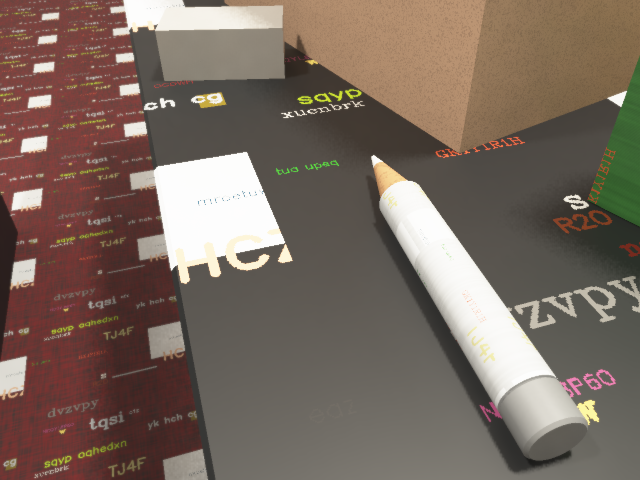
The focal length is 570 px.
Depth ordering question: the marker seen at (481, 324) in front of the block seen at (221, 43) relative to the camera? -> Yep.
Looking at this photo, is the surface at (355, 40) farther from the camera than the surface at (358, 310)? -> Yep.
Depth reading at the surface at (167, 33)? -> 12.3 in.
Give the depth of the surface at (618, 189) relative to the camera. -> 8.8 in.
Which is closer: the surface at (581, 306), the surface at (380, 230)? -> The surface at (581, 306).
